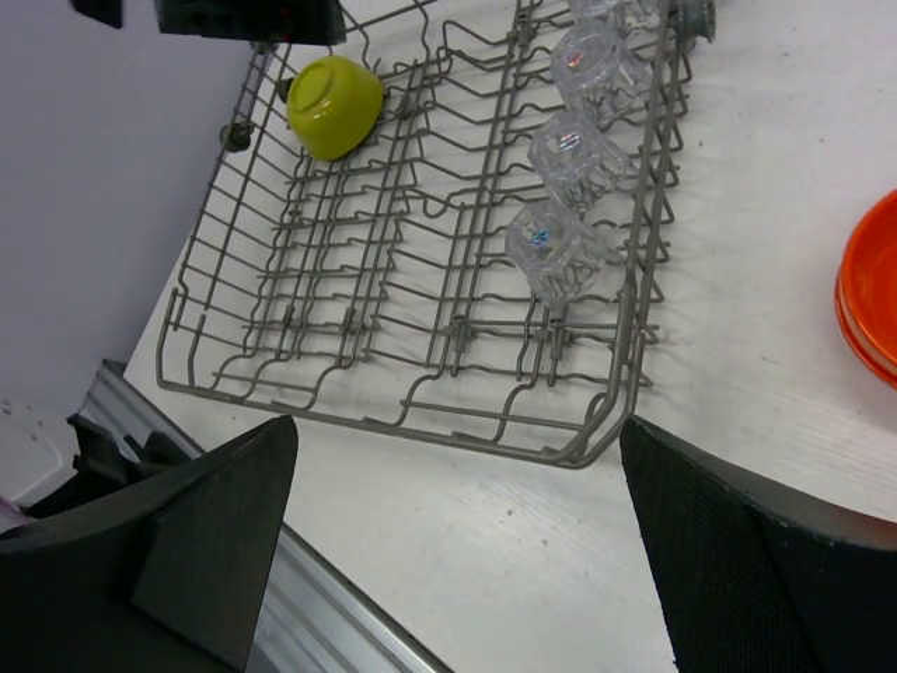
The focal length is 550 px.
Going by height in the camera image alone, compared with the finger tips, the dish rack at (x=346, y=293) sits higher.
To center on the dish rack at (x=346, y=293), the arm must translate left.
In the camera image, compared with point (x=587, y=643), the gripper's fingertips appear higher.
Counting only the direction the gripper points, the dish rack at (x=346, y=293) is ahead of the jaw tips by 29.3cm.
